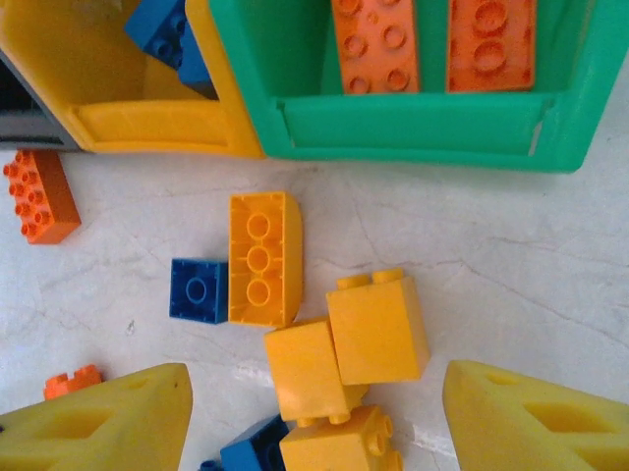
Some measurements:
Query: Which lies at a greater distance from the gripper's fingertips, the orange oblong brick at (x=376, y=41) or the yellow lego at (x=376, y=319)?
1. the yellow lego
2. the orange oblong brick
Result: 2
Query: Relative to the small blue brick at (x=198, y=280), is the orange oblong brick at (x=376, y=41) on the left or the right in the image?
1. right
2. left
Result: 1
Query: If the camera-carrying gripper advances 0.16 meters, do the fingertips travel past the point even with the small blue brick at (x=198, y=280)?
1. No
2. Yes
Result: 2
